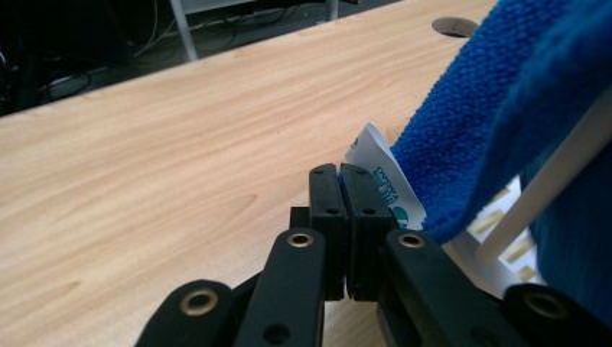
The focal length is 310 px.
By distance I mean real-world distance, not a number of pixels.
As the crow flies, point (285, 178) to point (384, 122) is 8.9 cm.
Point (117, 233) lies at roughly 17.3 cm from the camera.
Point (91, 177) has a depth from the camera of 20.1 cm.
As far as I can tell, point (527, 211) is 9.9 cm from the camera.
